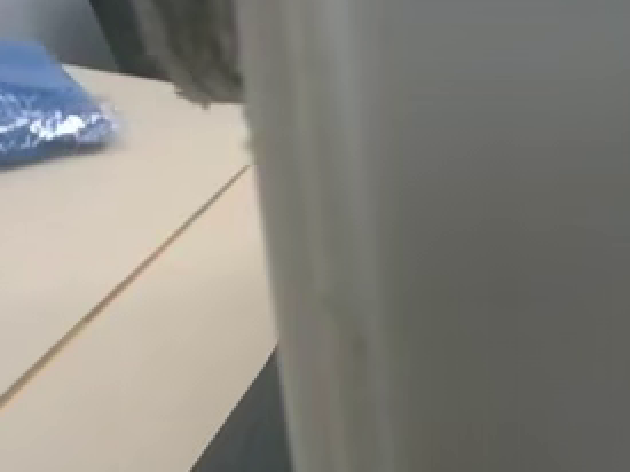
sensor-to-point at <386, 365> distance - 6 cm
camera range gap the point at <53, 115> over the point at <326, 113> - 54 cm
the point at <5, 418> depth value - 40 cm
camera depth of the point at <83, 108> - 61 cm
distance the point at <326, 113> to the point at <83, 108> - 57 cm
